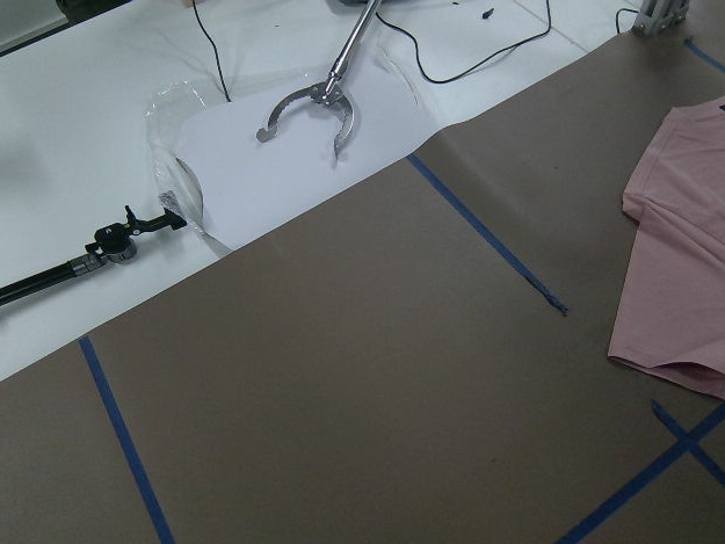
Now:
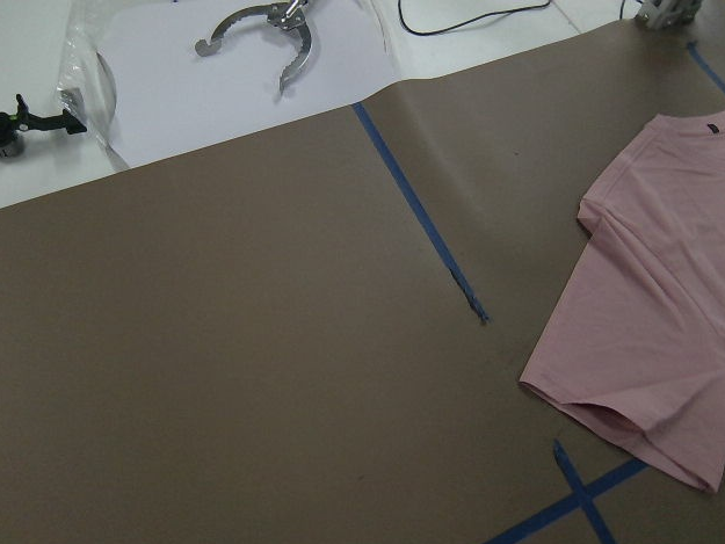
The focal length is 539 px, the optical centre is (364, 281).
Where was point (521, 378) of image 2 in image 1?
[609, 354]
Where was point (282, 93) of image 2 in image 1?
[337, 159]
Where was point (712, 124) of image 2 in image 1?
[724, 105]
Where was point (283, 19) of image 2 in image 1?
[324, 96]
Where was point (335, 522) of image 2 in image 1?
[481, 501]
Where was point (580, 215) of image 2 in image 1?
[625, 207]
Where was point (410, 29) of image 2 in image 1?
[432, 80]
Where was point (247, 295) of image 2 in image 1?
[361, 329]
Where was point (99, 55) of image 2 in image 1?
[178, 159]
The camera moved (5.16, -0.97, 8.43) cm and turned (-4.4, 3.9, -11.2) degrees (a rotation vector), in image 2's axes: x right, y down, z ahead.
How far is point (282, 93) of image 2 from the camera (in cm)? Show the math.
Same point in image 1: (337, 159)
Lens distortion: small
Without the rotation = (337, 159) rotated by (4.4, -3.9, 11.2) degrees = (328, 108)
Shift in x = 328 - 282 = 46 px
Pixels from centre = 328 - 364 = -36 px
Depth = (focal length * move right - pixels from centre * move ahead) / shift = (539 * 5.16 - (-36) * 8.43) / 46 = (2781.24 - (-303.48)) / 46 = 3084.72 / 46 = 67.1 cm
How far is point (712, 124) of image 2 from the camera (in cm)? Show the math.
Same point in image 1: (724, 105)
Lens distortion: small
Without the rotation = (724, 105) rotated by (4.4, -3.9, 11.2) degrees = (711, 136)
Shift in y = 136 - 124 = 12 px
Pixels from centre = 136 - 281 = -145 px
Depth = (focal length * move down - pixels from centre * move ahead) / shift = (539 * (-0.97) - (-145) * 8.43) / 12 = (-522.83 - (-1222.35)) / 12 = 699.52 / 12 = 58.3 cm
